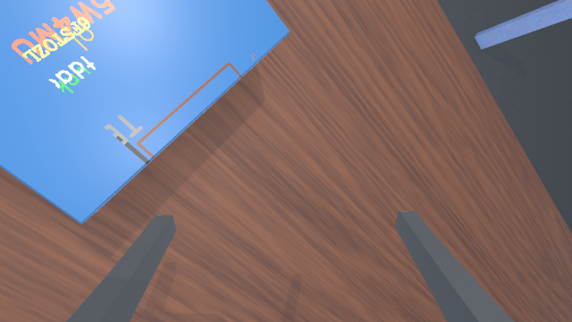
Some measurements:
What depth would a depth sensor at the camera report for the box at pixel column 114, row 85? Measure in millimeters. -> roughly 119 mm
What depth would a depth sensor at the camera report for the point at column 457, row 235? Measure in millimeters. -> roughly 314 mm
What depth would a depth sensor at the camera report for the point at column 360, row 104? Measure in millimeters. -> roughly 253 mm
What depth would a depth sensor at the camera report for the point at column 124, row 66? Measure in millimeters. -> roughly 121 mm
